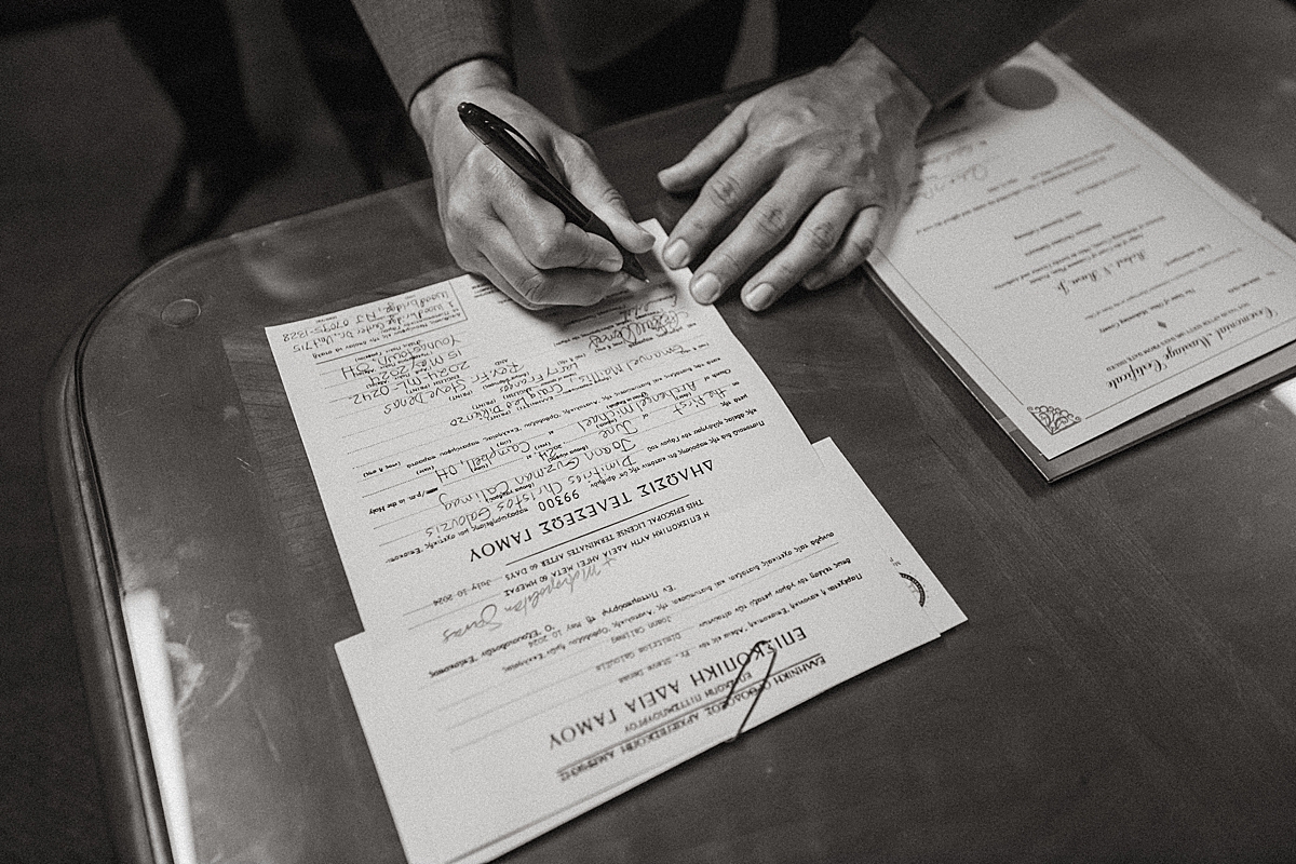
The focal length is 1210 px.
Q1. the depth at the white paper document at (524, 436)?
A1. Close to 54.6 cm.

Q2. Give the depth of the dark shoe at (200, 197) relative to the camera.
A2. 118.0 cm or so.

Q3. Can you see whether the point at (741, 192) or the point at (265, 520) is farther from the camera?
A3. Looks like the point at (741, 192).

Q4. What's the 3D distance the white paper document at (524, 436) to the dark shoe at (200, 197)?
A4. 77.4 cm

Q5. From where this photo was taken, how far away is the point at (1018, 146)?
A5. 67.0 cm or so.

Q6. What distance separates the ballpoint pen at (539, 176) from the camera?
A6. About 57.3 cm.

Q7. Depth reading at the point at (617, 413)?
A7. The point at (617, 413) sits about 55.6 cm away.

